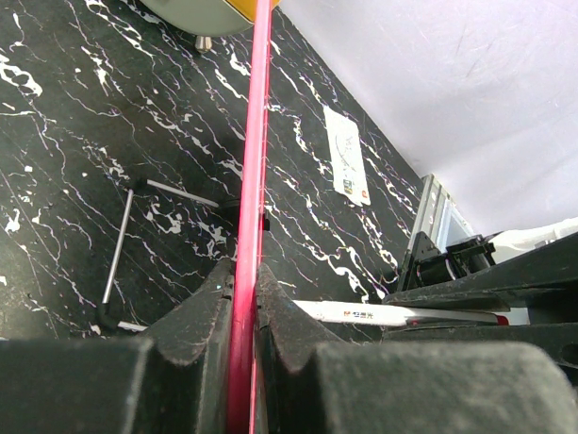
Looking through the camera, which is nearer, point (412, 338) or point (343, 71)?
point (412, 338)

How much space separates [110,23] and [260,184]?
445 mm

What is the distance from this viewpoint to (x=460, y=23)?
0.71m

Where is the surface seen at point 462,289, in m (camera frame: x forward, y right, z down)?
(0.197, 0.080, 0.034)

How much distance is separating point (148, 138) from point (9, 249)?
190 mm

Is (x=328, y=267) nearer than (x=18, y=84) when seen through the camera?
No

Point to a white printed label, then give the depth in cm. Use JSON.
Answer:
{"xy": [347, 165], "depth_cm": 70.1}

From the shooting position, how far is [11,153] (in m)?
0.33

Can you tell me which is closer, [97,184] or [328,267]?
[97,184]

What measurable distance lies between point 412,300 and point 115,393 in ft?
0.65

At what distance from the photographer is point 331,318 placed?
0.663 ft

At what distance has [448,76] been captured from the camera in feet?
2.53

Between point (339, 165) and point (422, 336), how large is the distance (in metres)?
0.50

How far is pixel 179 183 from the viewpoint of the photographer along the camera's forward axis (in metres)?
0.45

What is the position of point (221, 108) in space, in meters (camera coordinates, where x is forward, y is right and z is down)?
(0.544, -0.092, -0.145)

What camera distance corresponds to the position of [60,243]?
0.33 m

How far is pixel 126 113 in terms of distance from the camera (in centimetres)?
43.3

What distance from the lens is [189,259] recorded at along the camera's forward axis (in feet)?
1.36
